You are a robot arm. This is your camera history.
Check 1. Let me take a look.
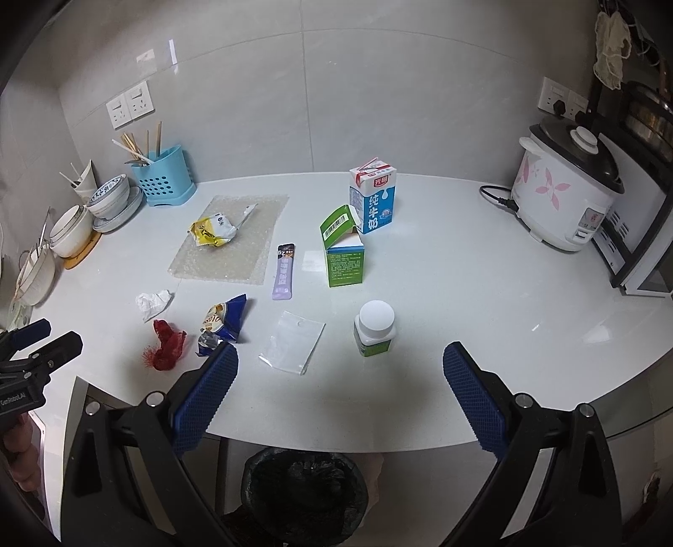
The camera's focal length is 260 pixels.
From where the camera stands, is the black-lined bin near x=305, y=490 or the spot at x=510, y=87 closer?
spot at x=510, y=87

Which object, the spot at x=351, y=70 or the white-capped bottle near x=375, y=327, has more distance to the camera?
spot at x=351, y=70

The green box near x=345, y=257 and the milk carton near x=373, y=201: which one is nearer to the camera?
green box

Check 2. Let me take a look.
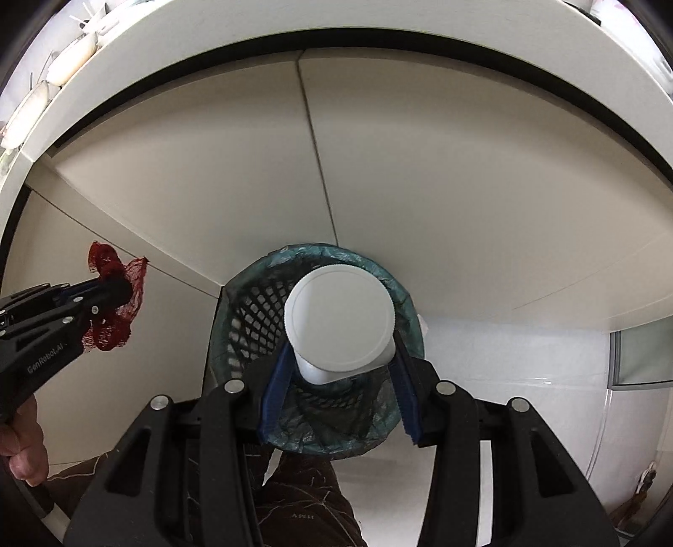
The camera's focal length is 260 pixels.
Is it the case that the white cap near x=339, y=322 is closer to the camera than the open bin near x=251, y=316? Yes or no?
Yes

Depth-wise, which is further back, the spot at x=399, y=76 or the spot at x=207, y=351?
spot at x=207, y=351

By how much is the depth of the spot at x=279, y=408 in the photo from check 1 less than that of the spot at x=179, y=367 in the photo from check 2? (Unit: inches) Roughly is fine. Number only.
14

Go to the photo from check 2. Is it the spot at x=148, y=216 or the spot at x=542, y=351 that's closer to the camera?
spot at x=148, y=216

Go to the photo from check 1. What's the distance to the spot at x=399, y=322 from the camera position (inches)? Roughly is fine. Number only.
13

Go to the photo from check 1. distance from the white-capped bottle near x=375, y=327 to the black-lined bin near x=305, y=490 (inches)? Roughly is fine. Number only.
28

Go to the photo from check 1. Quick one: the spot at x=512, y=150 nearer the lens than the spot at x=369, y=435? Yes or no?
No

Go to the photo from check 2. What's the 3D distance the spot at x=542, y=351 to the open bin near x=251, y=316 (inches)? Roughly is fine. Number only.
39

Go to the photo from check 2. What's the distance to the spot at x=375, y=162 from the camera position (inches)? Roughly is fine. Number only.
7

